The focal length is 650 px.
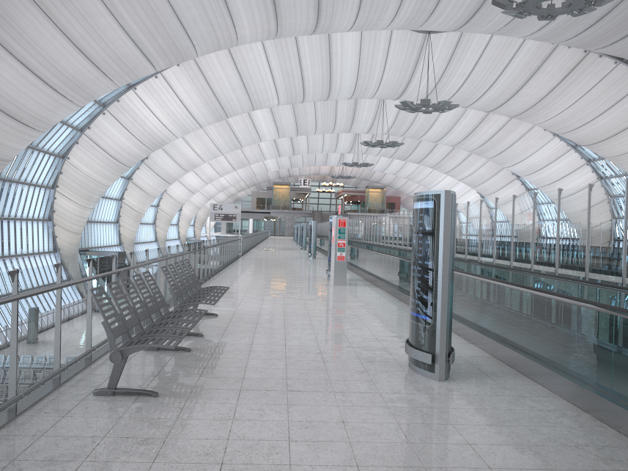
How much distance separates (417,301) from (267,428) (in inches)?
102

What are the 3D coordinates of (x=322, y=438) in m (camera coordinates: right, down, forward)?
(0.06, 1.41, 4.54)

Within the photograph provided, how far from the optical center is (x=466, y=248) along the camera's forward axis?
14723 millimetres

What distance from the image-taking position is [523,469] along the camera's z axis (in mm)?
4090

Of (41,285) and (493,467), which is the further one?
(41,285)

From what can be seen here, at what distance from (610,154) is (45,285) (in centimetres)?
5212

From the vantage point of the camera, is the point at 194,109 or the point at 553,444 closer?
the point at 553,444

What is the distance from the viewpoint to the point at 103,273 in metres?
7.07

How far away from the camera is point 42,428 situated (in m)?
4.55

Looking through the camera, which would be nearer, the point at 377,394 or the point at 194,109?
the point at 377,394

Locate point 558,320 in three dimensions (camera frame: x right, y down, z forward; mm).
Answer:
(2363, 816, 6295)

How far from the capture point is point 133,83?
41.2m

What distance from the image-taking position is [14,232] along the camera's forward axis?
3916 cm

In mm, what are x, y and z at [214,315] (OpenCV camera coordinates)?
(-1606, 1280, 10496)

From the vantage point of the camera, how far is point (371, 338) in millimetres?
8834

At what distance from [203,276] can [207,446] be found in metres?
13.1

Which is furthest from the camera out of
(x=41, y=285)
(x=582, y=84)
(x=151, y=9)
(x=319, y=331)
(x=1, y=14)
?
(x=582, y=84)

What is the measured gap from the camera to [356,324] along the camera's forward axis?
10104 millimetres

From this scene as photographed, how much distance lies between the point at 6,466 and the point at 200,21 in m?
26.7

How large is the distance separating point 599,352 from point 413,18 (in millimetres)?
28611

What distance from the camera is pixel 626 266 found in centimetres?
794

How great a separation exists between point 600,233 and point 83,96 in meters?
26.8

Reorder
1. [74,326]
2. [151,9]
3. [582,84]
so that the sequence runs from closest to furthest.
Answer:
1. [74,326]
2. [151,9]
3. [582,84]
